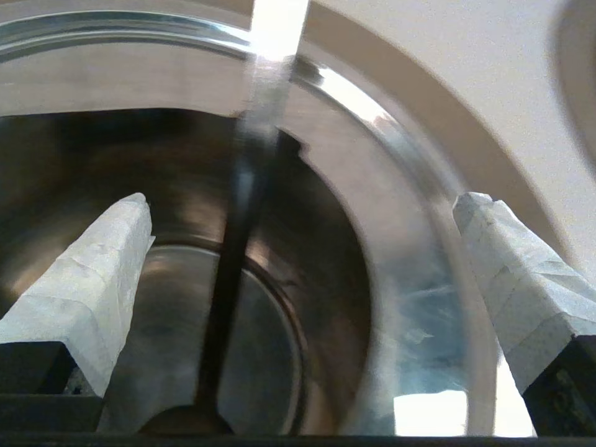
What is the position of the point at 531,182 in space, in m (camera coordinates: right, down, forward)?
(0.116, -0.021, 0.210)

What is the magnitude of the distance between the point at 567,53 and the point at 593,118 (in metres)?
0.046

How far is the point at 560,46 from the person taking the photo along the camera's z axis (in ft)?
0.831

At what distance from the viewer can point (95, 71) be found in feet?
0.536

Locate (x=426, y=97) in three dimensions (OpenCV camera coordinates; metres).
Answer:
(0.063, -0.062, 0.203)

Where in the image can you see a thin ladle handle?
(251,154)

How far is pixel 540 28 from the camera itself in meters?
0.258

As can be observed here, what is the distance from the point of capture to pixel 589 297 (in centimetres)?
6.7

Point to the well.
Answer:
(324, 266)

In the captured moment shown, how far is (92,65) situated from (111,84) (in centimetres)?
1.1

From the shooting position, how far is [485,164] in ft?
0.655

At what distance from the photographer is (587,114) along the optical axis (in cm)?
23.7

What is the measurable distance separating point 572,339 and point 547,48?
0.252m

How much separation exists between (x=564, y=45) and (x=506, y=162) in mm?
107

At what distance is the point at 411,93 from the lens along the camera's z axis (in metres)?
0.202

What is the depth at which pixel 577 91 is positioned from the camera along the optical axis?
24.2 centimetres
